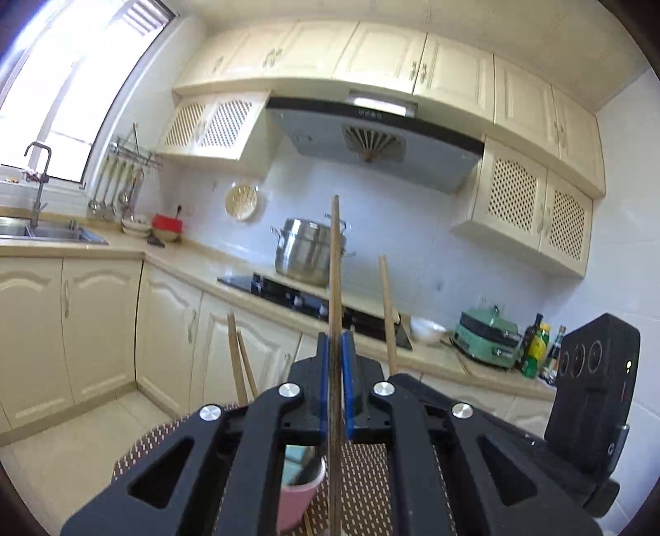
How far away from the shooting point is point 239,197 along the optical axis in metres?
1.38

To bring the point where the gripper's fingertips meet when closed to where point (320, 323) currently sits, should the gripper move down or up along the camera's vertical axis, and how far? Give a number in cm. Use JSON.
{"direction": "down", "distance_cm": 11.5}

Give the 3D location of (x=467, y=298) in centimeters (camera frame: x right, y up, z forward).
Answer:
(71.0, -11.6, 120.3)

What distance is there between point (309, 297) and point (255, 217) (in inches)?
28.60

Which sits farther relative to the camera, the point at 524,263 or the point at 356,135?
the point at 524,263

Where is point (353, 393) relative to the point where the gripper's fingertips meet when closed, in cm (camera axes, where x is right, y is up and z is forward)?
(0.8, -0.7, -4.6)

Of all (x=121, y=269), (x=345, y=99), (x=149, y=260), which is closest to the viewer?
(x=121, y=269)

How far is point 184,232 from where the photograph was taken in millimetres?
1510

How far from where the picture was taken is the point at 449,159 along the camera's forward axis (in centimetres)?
86.0

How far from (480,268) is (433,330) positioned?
574mm

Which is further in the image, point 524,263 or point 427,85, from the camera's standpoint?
point 524,263

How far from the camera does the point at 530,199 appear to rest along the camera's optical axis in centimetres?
84.8

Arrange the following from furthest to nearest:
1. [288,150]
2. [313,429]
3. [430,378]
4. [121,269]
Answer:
[288,150]
[121,269]
[430,378]
[313,429]

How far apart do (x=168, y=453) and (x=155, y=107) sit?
1811 mm

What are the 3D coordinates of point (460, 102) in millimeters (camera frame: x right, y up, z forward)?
(536, 730, 780)

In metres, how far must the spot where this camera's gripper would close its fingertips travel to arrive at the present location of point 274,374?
0.75

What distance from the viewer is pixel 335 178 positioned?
1.32 m

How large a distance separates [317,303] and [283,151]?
981 millimetres

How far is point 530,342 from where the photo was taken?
0.83 m

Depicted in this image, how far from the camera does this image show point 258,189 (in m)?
1.40

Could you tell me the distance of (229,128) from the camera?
109.8cm

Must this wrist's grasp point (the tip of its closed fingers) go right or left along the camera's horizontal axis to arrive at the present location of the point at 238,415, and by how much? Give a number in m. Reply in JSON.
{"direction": "left", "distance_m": 0.032}

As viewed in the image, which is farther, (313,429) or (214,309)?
(214,309)

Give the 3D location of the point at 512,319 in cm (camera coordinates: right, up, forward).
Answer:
(101.6, -24.3, 115.8)

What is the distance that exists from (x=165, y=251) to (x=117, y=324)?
1.444ft

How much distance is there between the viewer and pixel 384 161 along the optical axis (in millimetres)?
1146
